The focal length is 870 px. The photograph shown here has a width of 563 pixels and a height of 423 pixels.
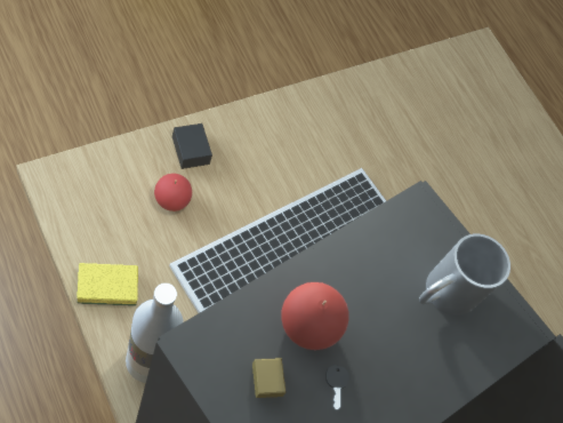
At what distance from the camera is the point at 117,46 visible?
9.019 feet

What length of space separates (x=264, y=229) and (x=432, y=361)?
590 millimetres

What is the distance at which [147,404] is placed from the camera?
1.184 m

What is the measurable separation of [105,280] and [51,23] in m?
1.523

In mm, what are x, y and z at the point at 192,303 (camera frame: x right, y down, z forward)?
(-155, 160, 1505)

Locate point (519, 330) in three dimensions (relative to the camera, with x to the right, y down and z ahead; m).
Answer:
(0.296, 0.149, 1.101)

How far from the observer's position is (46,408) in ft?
7.154

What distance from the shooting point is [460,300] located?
105.1 centimetres

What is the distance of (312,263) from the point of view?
3.552ft

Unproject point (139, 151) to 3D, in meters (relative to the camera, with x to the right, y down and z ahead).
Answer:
(-0.267, -0.113, 1.626)

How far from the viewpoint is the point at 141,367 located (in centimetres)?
136.0

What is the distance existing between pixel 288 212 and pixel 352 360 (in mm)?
610

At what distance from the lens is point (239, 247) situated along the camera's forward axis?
155.8 cm

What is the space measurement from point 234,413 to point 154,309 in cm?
28.0

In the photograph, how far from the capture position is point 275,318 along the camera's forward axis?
3.405 ft

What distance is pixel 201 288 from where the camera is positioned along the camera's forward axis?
4.938 ft
